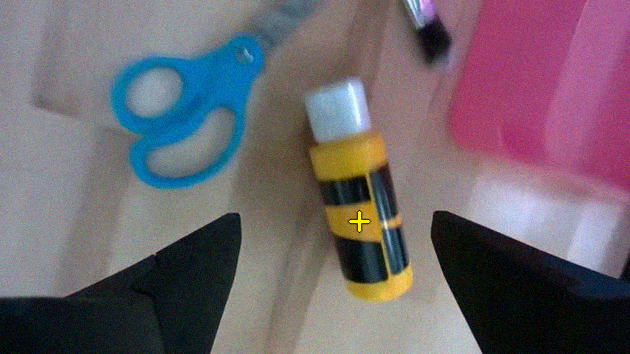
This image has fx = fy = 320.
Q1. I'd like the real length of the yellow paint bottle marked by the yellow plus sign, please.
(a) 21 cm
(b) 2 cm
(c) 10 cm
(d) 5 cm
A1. c

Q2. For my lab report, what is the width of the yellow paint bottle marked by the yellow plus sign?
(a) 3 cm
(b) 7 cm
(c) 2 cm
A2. a

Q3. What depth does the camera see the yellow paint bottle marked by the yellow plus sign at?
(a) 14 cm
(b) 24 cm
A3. a

